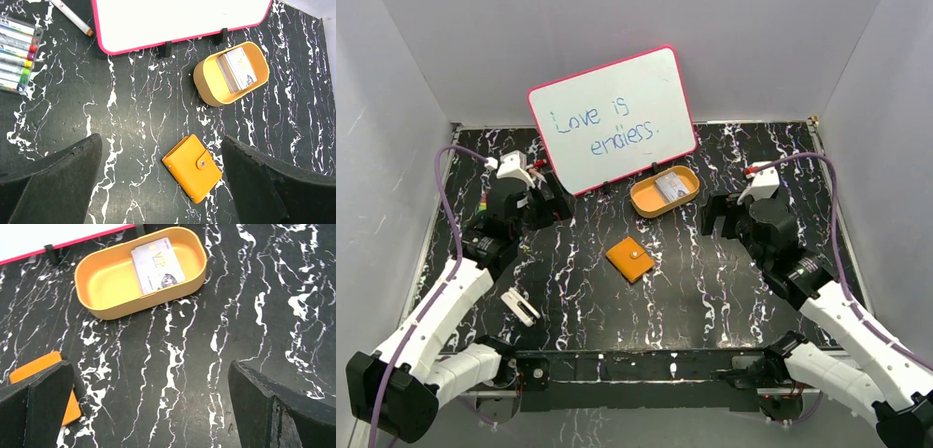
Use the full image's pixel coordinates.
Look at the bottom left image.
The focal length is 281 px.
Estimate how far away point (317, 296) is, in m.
0.394
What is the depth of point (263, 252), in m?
0.433
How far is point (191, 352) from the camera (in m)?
0.388
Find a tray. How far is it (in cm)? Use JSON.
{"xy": [112, 308], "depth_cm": 38.6}
